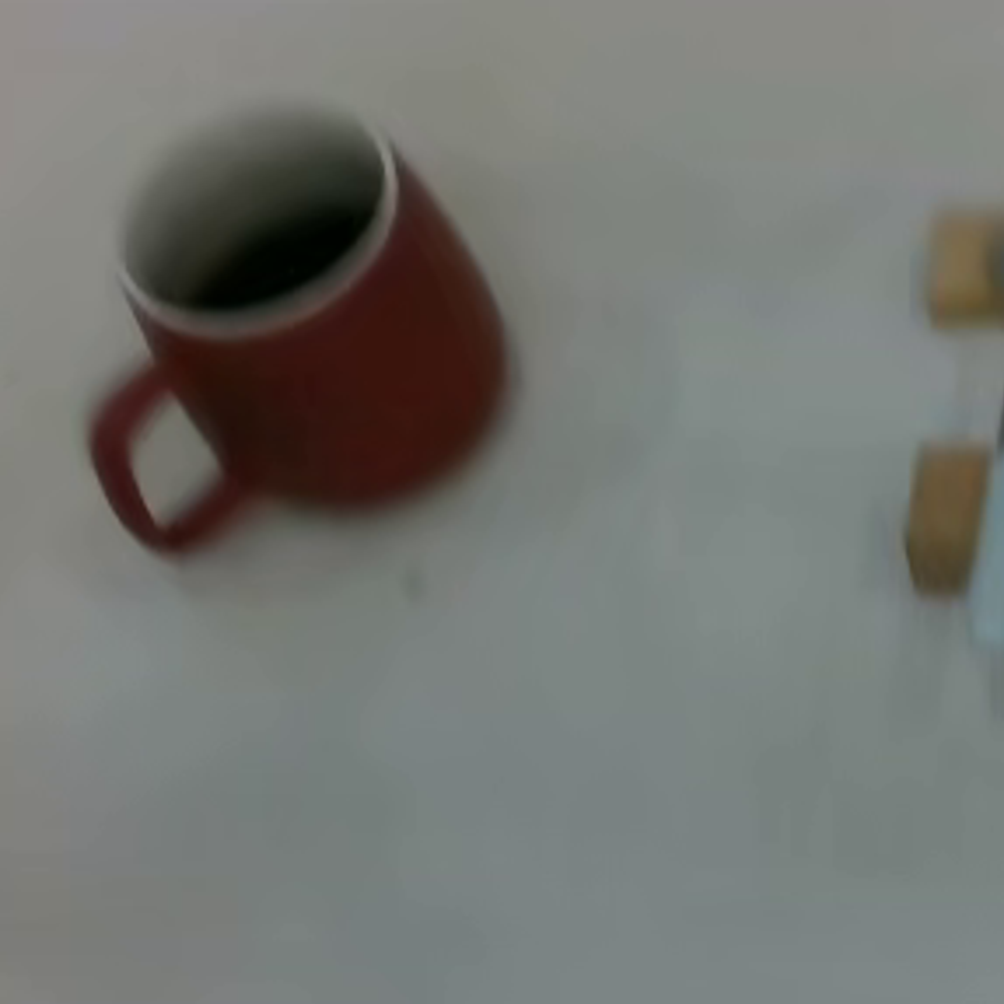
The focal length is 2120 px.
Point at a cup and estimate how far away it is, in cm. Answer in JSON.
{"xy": [316, 313], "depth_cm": 53.8}
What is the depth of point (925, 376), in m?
0.595
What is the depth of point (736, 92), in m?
0.658
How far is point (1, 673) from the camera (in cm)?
61.6
